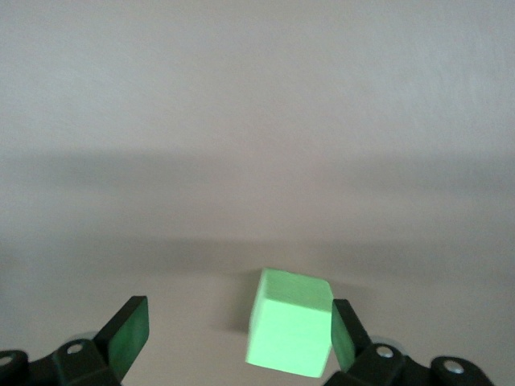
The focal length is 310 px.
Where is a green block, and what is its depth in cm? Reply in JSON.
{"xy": [290, 334], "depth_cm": 23.5}
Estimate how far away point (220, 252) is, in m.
0.286
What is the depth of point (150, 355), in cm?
31.5
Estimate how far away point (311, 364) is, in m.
0.241
